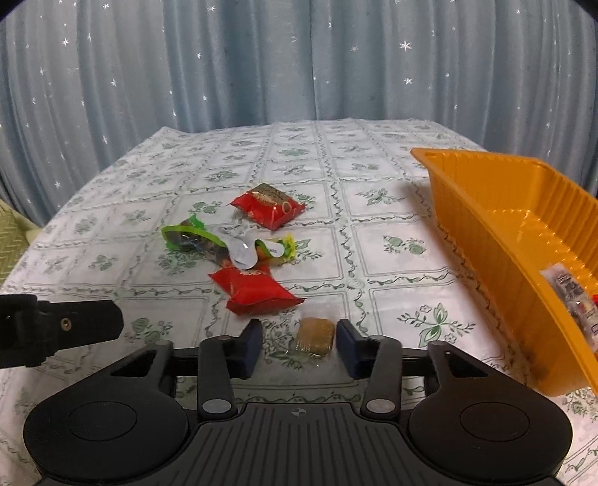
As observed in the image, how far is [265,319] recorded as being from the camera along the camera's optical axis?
18.5 cm

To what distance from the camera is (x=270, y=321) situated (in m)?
0.183

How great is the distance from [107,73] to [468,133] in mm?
1143

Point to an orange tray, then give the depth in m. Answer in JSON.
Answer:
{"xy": [497, 213], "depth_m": 0.265}

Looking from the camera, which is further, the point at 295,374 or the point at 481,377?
the point at 295,374

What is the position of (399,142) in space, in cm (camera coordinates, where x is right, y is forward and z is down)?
(18.5, 45.7, -21.2)

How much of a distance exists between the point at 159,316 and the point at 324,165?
11.58 inches

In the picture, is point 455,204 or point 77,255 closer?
point 455,204

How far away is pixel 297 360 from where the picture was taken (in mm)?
158

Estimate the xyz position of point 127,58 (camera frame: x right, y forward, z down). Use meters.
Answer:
(-0.486, 0.529, -0.571)

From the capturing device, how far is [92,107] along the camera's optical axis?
0.594 metres

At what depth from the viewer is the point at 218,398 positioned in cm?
6.0

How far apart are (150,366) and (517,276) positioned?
0.581 ft

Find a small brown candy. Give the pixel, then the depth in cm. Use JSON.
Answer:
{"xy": [314, 335], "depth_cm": 16.5}

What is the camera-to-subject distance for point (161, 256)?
24.9 cm

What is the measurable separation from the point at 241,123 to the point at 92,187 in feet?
1.512

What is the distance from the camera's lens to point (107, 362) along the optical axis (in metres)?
0.156

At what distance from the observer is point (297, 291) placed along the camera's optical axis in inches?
8.03

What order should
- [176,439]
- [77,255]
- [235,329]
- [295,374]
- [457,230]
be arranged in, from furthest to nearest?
[77,255] → [457,230] → [235,329] → [295,374] → [176,439]
